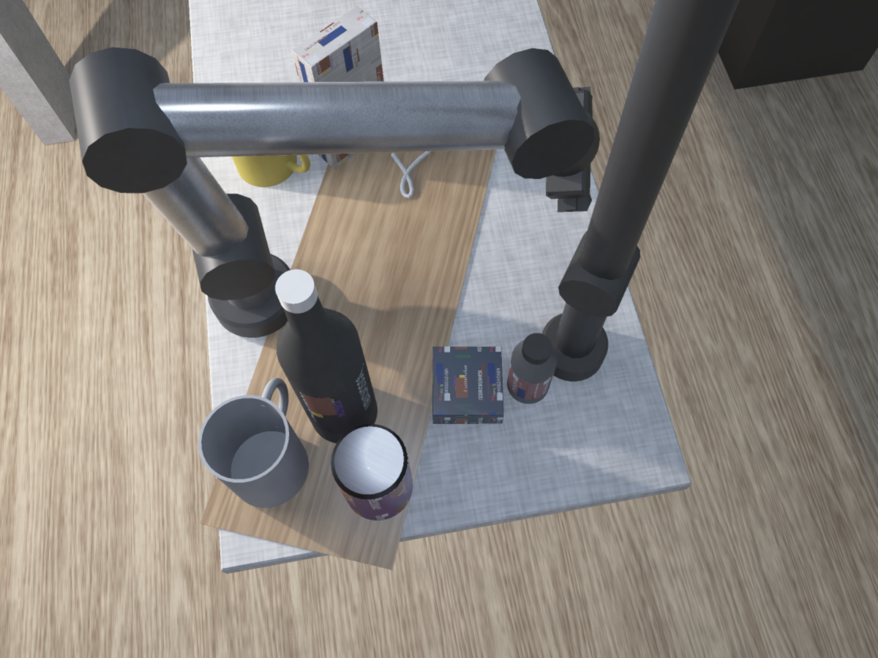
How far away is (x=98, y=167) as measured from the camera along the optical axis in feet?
1.961

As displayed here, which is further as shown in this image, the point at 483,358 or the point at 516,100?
the point at 483,358

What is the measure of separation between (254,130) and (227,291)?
23.9 centimetres

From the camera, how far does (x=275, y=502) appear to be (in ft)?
2.671

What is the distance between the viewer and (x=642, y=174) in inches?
21.66

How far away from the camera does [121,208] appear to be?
1976 millimetres

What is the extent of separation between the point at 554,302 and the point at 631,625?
909 millimetres

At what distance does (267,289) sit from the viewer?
0.874 metres

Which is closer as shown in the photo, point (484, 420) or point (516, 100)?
point (516, 100)

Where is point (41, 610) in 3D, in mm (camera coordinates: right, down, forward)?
(-808, 573, 1569)

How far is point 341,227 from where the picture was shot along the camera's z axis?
38.34 inches

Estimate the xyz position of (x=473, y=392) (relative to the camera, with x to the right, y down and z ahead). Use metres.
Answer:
(0.038, 0.069, 0.846)

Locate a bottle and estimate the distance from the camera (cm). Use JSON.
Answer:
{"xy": [323, 360], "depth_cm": 66.8}

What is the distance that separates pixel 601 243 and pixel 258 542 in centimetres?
47.3

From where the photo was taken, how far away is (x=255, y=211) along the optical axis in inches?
32.40

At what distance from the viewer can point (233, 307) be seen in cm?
88.9

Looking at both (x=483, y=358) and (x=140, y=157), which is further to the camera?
(x=483, y=358)

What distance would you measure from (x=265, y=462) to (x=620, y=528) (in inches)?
39.44
